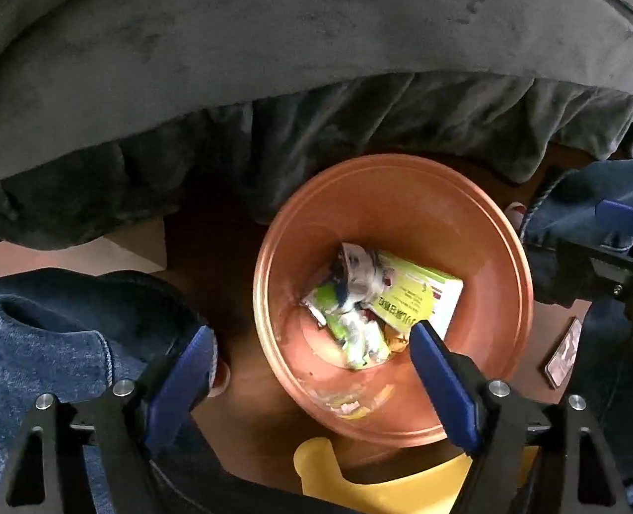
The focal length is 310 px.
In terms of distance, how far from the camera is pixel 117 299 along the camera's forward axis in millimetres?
244

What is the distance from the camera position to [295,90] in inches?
6.14

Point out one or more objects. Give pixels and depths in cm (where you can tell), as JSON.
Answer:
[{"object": "round copper-brown plastic bin", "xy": [504, 245], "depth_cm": 24.2}, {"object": "green carton", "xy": [415, 299]}]

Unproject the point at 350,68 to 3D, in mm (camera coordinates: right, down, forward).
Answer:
(19, -106, 149)

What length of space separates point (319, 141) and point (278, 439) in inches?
17.66

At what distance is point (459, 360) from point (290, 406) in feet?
1.41

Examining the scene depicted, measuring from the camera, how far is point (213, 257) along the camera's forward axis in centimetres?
49.7

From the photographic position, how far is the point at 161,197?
9.21 inches

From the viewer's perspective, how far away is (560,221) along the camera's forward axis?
310 mm

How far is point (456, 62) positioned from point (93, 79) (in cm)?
20.8

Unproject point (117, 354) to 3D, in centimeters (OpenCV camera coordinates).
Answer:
(-9.7, 4.9, 12.2)

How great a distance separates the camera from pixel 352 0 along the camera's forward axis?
101mm

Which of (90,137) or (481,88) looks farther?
(481,88)

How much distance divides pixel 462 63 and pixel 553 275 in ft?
1.00

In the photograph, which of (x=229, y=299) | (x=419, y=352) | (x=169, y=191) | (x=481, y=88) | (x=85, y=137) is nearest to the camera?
(x=419, y=352)

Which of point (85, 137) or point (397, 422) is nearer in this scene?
point (85, 137)

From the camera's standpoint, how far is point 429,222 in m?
0.30

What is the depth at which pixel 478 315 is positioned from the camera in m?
0.29
